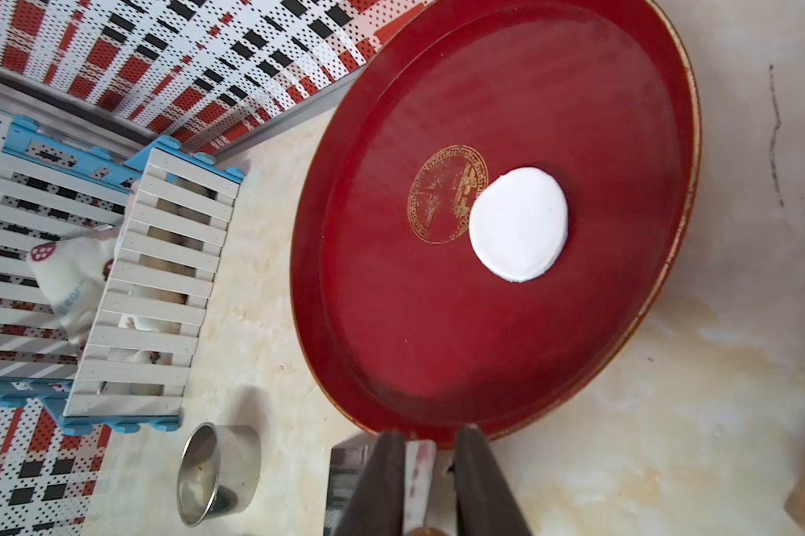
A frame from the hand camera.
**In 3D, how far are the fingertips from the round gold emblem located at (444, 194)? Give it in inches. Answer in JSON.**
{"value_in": 8}

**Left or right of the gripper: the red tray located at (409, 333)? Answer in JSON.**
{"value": "left"}

